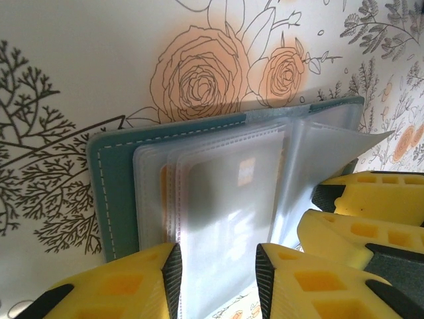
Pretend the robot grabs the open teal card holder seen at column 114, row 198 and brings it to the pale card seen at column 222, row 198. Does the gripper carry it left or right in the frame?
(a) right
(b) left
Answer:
(a)
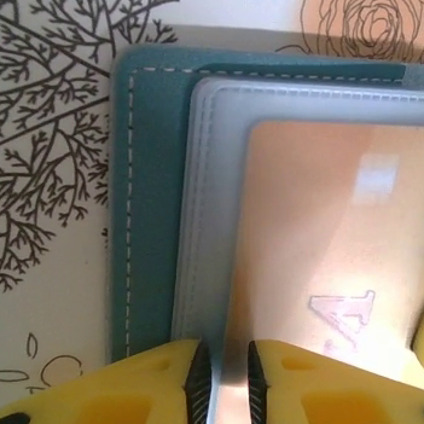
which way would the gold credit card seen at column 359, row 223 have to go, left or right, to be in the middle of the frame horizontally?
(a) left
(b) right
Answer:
(a)
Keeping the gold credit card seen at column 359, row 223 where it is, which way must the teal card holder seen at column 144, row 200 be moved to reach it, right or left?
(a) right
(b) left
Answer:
(a)
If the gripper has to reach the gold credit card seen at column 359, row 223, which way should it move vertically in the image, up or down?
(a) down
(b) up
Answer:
(b)
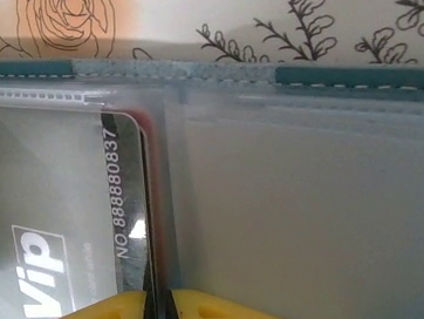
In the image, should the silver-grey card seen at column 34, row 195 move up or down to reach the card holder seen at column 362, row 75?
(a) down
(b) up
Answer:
(b)
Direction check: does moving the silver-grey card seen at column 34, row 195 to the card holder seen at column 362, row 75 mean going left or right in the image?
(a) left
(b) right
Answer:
(b)
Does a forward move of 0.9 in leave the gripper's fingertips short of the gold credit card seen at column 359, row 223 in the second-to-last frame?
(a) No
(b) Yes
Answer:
(a)
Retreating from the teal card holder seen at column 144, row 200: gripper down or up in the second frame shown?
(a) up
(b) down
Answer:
(b)
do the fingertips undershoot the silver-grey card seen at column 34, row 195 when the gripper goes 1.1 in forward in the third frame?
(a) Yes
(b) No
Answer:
(b)
